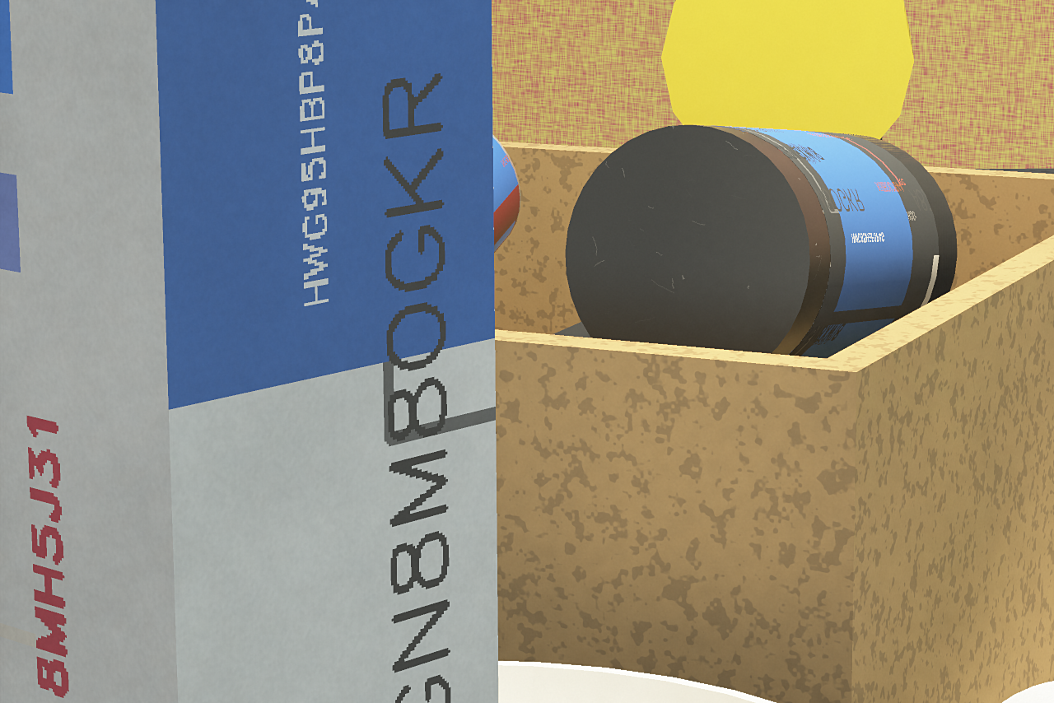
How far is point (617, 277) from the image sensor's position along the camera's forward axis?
785 mm

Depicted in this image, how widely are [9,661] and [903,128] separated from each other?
153.61 inches

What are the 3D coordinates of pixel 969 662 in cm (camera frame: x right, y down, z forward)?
(11.1, 7.8, 77.0)

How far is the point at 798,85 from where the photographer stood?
3.886 ft

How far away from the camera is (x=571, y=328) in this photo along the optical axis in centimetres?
84.8

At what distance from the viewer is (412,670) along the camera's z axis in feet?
1.39

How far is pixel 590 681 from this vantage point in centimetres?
67.4

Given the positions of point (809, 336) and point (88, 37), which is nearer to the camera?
point (88, 37)

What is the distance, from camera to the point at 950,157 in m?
4.24

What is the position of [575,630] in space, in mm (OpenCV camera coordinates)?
(11, 65, 718)

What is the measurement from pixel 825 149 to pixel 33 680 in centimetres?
43.8

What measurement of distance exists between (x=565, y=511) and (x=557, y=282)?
1.051ft

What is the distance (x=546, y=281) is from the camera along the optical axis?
1029 millimetres

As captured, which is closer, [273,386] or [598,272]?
[273,386]

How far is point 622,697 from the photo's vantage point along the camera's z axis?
0.67 meters

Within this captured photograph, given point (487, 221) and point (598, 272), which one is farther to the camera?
point (598, 272)

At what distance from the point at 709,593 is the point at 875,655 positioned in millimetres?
41
